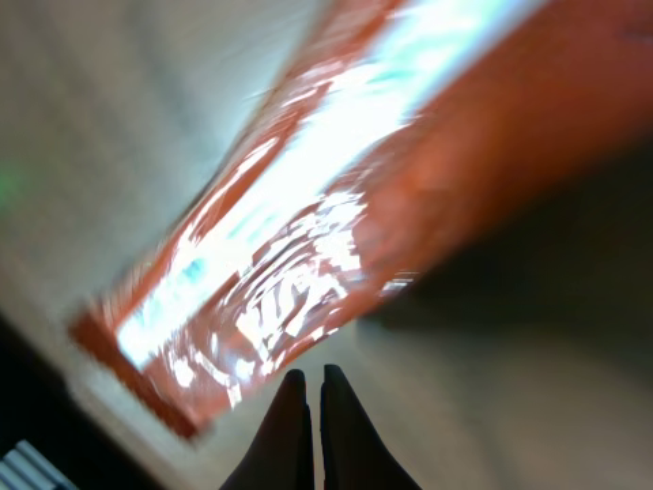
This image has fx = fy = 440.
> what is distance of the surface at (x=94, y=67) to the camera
101 millimeters
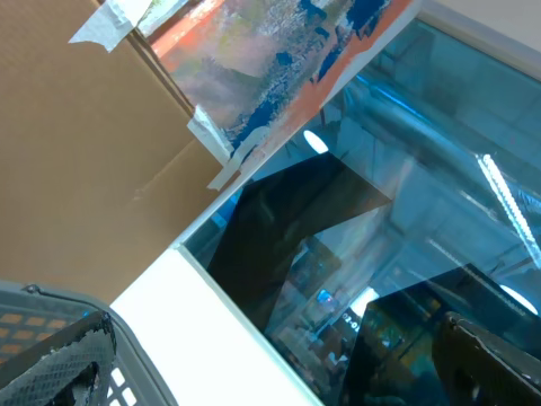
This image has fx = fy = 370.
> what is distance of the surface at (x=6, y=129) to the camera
451 millimeters
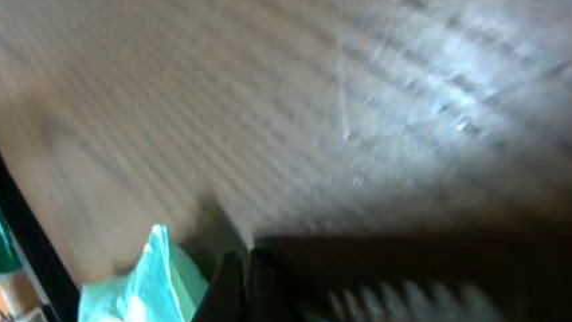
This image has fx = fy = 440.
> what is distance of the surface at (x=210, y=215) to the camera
108 millimeters
